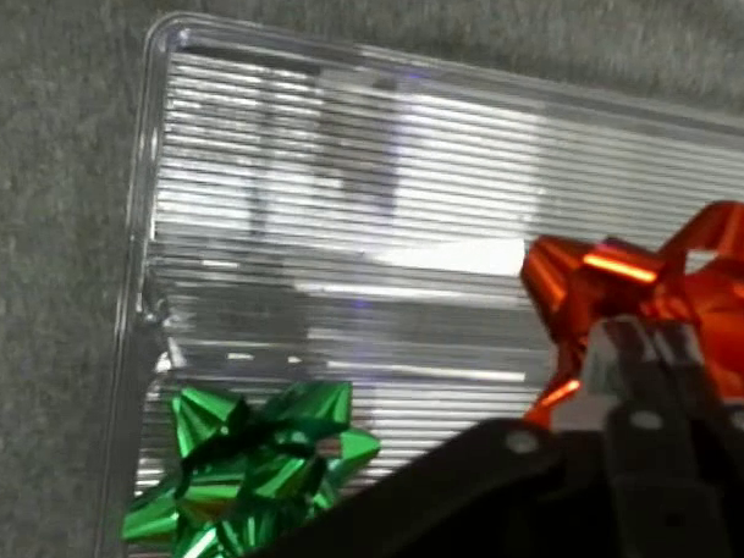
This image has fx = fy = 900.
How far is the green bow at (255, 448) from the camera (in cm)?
21.6
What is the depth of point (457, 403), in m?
0.305
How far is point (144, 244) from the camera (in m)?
0.258
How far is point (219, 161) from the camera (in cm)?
25.8
